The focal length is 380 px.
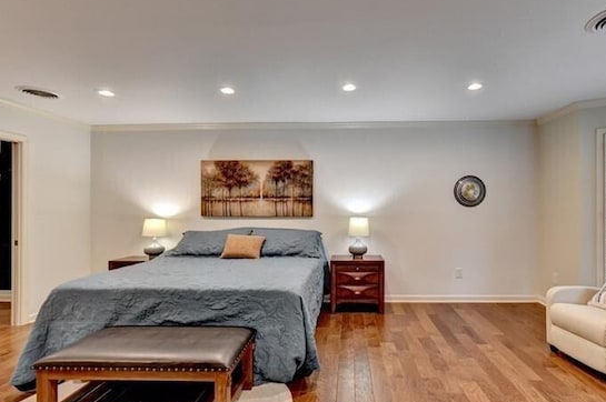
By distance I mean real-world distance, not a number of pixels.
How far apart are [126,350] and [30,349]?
3.28 feet

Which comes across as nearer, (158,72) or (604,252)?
(158,72)

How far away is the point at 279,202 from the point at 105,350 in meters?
3.07

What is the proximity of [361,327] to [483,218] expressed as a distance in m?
2.23

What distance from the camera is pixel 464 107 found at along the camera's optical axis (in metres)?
4.09

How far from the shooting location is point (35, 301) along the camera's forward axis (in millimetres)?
4354

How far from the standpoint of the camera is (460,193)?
481 cm

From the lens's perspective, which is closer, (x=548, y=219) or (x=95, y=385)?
(x=95, y=385)

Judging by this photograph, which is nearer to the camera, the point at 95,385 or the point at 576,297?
the point at 95,385

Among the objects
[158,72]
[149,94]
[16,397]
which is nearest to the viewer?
[16,397]

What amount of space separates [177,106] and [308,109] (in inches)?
56.0

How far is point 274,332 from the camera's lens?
101 inches

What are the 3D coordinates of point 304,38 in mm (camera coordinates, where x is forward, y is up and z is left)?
(2434, 1050, -11)

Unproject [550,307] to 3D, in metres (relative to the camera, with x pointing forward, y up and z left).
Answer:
(3.14, -0.91, -2.13)

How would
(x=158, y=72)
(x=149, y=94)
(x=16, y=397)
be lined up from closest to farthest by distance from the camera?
(x=16, y=397), (x=158, y=72), (x=149, y=94)

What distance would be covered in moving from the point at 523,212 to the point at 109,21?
4.83m

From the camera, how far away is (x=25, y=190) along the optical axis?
4.24m

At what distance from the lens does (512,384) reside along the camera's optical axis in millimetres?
2553

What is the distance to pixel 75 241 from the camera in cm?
499

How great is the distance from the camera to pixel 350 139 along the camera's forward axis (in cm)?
495

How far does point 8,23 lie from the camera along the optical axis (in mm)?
2317

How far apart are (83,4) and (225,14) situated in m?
0.74

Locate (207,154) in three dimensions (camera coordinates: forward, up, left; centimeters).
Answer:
(512, 62, 127)
